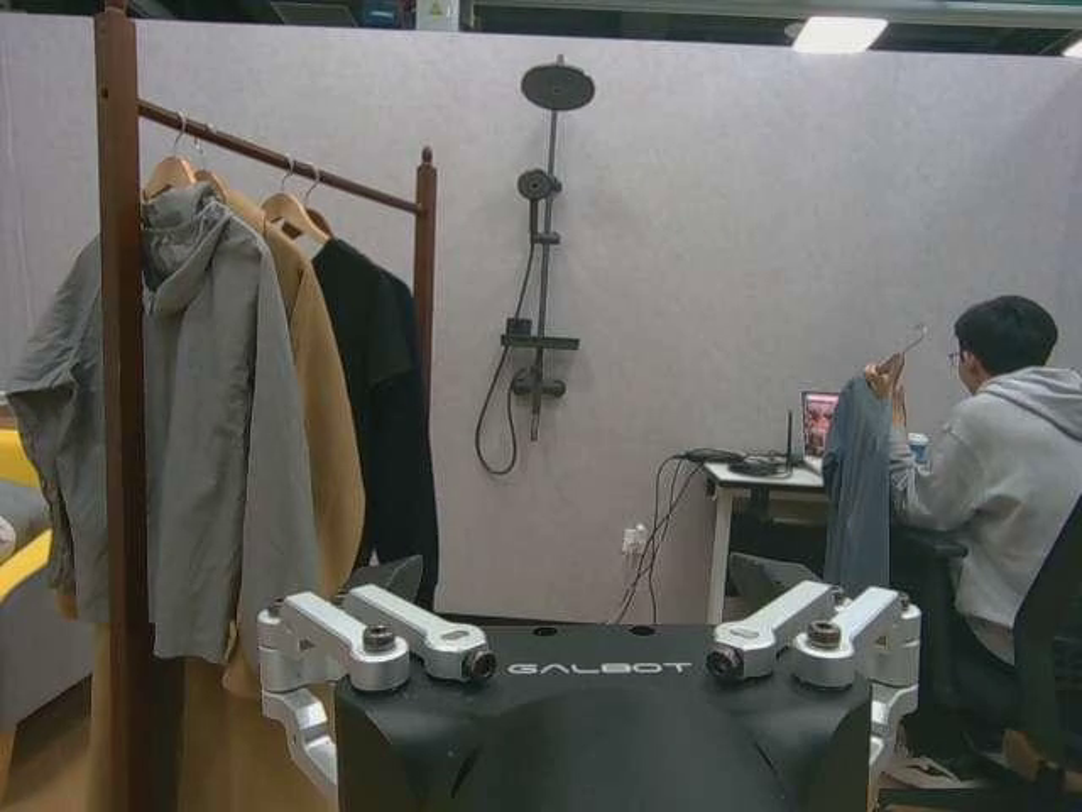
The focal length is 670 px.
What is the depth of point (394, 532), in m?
1.17
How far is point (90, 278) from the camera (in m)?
1.06
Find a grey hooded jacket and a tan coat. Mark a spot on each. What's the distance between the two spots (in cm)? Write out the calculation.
Grey hooded jacket: at (1001, 477), depth ≈ 143.2 cm
Tan coat: at (230, 765), depth ≈ 104.9 cm
Gap in the image plane ≈ 154.8 cm
Depth gap = 143.2 − 104.9 = 38.3 cm
Total distance = √(gap in the image plane² + depth gap²) = √(154.8² + 38.3²) = 159.5 cm
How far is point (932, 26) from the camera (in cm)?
474.1
